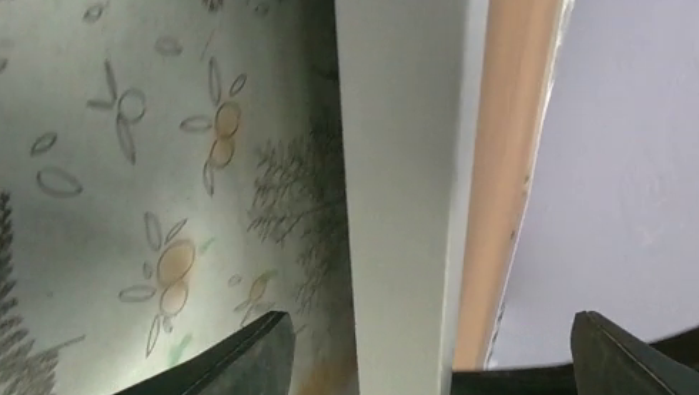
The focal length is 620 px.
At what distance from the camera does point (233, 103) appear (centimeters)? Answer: 15.9 centimeters
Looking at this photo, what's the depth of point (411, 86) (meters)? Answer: 0.126 meters
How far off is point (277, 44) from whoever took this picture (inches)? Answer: 6.7 inches
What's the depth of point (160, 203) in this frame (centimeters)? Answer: 14.5 centimeters
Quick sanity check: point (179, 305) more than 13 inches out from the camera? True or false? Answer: false
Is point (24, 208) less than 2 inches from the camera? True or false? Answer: false
